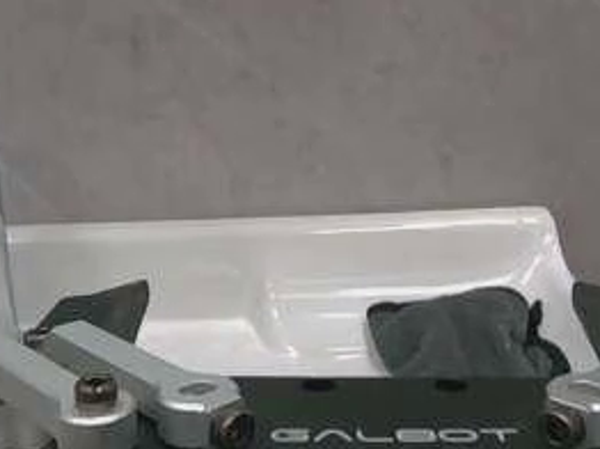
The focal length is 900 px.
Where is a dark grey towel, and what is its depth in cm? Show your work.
Location: (479, 333)
Endpoints: (372, 332), (537, 332)
Span in pixels = 537 - 372 = 165 px
Physical span ≈ 10.6 cm
Distance = focal length × physical span / span in pixels = 900 × 10.6 / 165 = 57.8 cm
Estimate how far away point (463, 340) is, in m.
0.547
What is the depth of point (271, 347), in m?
0.622
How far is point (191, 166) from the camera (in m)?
0.653
